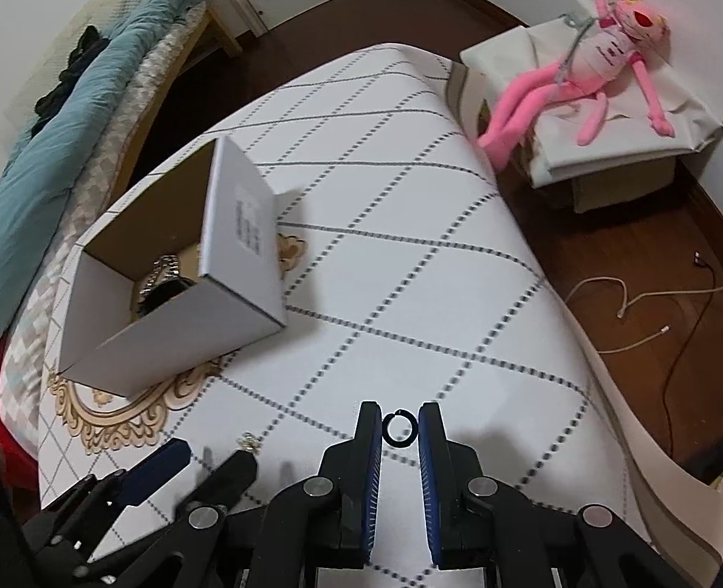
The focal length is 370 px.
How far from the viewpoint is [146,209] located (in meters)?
0.25

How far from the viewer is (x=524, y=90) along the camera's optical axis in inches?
20.59

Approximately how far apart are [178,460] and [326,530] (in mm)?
163

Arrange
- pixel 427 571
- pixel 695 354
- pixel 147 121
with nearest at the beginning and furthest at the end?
pixel 427 571 → pixel 695 354 → pixel 147 121

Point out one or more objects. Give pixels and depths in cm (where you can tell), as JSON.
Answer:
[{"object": "gold jewel", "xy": [248, 441], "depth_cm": 19.9}, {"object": "black ring", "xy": [400, 428]}, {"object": "teal blanket", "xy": [68, 136]}, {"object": "pink plush toy", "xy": [596, 69], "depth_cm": 45.9}, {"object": "box", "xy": [183, 294], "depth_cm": 16.8}]

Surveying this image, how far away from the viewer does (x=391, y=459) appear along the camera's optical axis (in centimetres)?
16.5

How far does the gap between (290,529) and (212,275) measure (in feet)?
0.42

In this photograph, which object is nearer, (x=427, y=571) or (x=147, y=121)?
(x=427, y=571)

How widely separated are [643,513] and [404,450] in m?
0.14

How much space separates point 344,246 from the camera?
0.23 m

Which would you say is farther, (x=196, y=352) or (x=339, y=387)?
(x=196, y=352)

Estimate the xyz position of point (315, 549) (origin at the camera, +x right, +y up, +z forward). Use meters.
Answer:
(-0.011, -0.050, 0.061)

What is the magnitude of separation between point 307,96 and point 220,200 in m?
0.20

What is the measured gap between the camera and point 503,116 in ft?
1.71

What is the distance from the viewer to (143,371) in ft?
0.74

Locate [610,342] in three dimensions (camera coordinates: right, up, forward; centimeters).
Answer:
(40.0, -7.4, 50.5)

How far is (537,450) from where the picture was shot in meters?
0.14

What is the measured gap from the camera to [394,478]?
6.31 inches
